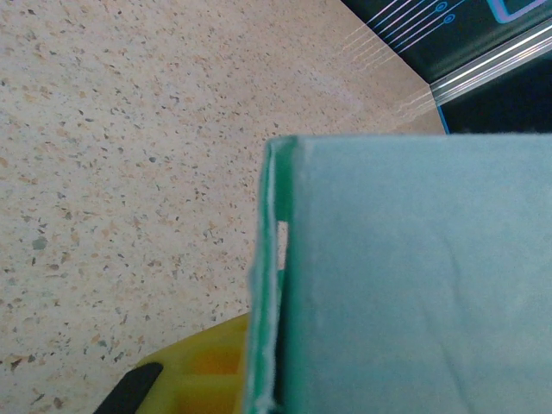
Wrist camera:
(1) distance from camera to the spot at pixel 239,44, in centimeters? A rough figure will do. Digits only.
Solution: 25
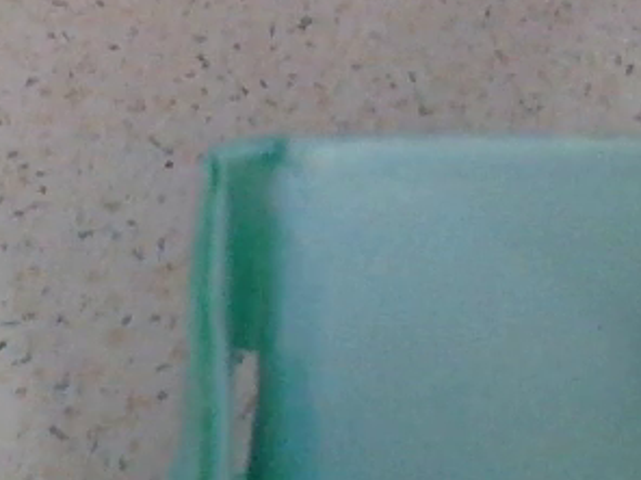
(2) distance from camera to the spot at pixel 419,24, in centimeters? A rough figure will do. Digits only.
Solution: 26
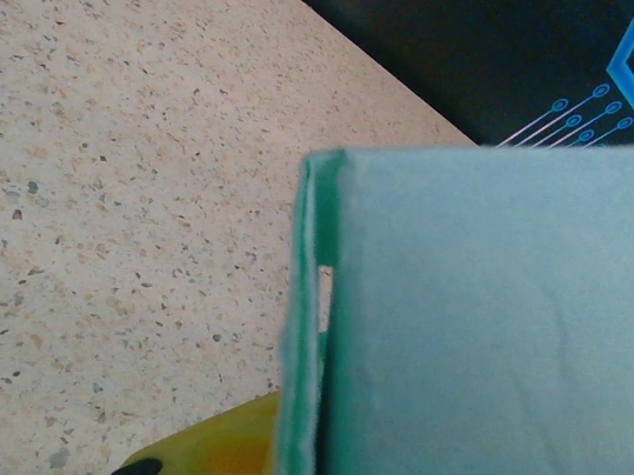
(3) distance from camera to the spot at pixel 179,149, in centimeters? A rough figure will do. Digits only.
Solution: 20
